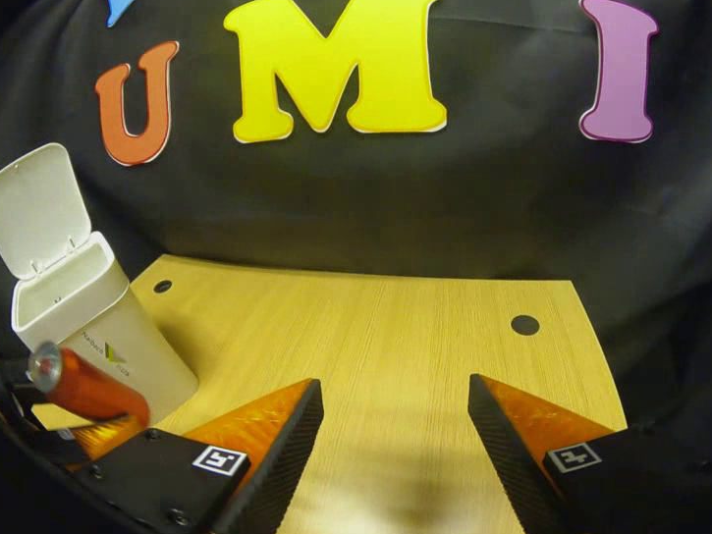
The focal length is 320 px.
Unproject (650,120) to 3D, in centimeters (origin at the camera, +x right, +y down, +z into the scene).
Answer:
(49.5, -27.8, 29.9)

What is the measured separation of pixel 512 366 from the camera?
455 millimetres

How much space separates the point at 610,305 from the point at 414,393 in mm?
530

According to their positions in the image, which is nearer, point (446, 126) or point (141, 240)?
point (446, 126)

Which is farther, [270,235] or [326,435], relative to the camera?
[270,235]

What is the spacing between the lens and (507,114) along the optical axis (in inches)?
15.07

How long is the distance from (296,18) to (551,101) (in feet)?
1.435

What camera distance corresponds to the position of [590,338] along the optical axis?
0.459 meters

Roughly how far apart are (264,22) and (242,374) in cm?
68.5

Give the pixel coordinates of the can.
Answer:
(83, 387)

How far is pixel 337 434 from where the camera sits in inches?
15.74

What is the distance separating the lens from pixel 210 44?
399 millimetres

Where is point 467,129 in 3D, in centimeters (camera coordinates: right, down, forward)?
(16.7, -23.9, 41.8)

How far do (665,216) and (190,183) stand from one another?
1014 millimetres

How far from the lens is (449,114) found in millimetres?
409

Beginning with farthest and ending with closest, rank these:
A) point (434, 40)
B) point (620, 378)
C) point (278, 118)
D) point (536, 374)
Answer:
point (620, 378) > point (278, 118) > point (536, 374) > point (434, 40)

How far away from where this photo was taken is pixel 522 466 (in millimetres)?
71

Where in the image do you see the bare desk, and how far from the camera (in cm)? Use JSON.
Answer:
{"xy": [376, 323], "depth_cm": 58.5}

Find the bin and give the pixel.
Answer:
(96, 334)

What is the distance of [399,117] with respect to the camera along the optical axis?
43.1 cm
